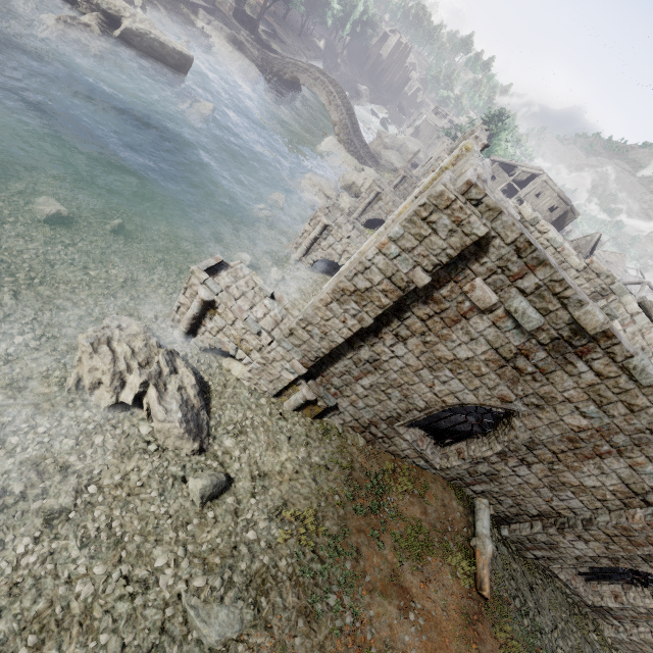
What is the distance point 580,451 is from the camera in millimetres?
8266

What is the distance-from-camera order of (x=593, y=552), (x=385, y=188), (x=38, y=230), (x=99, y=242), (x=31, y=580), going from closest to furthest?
(x=31, y=580) < (x=593, y=552) < (x=38, y=230) < (x=99, y=242) < (x=385, y=188)

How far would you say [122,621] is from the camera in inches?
249

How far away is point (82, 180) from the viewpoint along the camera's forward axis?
14.8 metres

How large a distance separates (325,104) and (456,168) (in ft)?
114

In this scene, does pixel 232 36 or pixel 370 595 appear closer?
pixel 370 595

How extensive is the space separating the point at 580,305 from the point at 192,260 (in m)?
14.5

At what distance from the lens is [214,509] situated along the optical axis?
26.9 feet

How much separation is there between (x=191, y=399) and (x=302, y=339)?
3.80m

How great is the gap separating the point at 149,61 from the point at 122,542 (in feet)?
93.5

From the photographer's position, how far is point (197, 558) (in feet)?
24.1

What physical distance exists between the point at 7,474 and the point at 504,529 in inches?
539

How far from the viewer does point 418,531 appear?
9062 mm

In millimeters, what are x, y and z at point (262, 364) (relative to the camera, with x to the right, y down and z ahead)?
(-2083, 1250, 10664)

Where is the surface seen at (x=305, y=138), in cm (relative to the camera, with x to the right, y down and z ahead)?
(-233, -2099, 3641)

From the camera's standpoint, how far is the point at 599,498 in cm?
876

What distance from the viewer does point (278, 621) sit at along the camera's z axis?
700 cm

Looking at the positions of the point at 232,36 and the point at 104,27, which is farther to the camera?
the point at 232,36

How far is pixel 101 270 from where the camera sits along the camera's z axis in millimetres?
12156

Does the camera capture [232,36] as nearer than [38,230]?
No

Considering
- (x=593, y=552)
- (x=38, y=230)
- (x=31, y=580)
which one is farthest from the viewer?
(x=38, y=230)

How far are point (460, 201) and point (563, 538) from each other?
33.7 ft

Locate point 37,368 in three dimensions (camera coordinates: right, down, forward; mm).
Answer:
(-7856, 1150, 8867)
